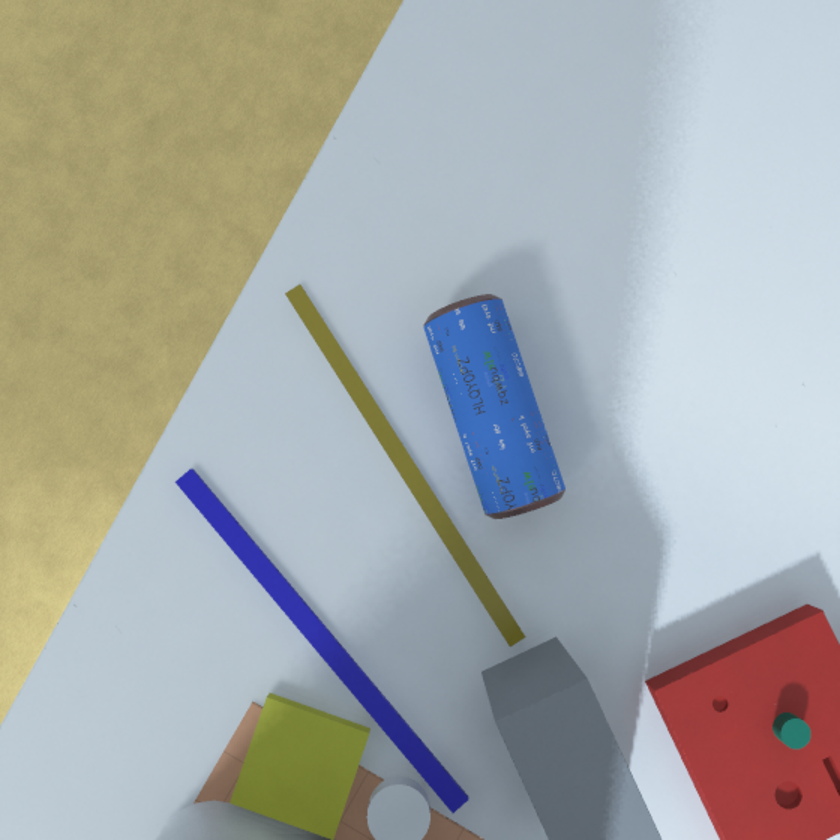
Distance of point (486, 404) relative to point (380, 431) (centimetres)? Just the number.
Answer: 8.4
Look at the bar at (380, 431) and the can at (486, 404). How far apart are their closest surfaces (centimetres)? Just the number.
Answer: 2.6
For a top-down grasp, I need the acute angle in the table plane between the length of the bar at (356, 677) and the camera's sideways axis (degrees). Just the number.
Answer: 49
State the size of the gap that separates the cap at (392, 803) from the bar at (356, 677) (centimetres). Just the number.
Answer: 0.5
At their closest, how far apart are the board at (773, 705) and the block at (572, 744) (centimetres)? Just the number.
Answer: 4.1
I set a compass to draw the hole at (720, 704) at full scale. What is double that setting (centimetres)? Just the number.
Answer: 1.0
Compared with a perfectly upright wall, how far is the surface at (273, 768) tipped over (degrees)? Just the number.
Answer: 90
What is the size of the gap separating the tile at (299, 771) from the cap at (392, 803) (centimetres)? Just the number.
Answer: 1.4
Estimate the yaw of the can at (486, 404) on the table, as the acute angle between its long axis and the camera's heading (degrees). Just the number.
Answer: 17
